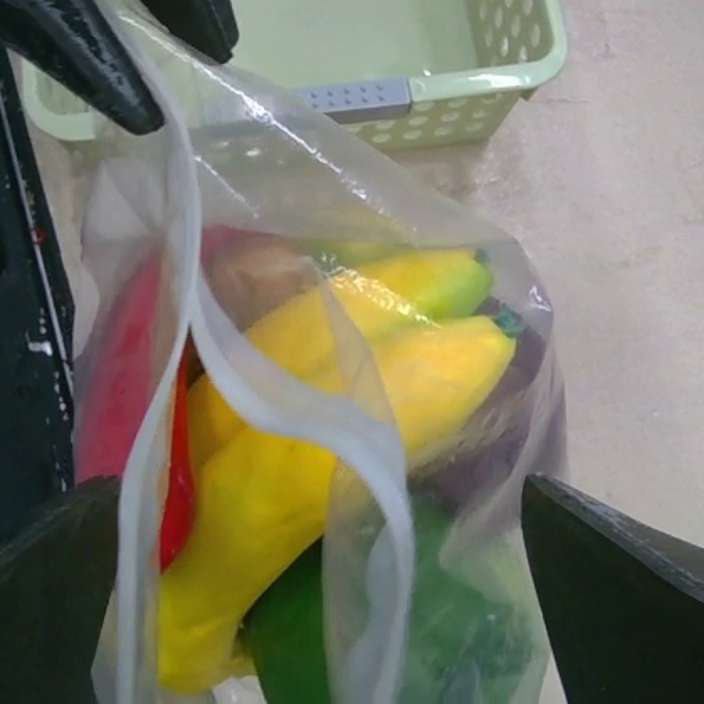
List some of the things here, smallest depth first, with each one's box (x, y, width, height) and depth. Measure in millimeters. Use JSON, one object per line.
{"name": "yellow toy banana", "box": [158, 318, 358, 376], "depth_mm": 162}
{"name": "yellow toy banana", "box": [187, 250, 305, 217], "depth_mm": 180}

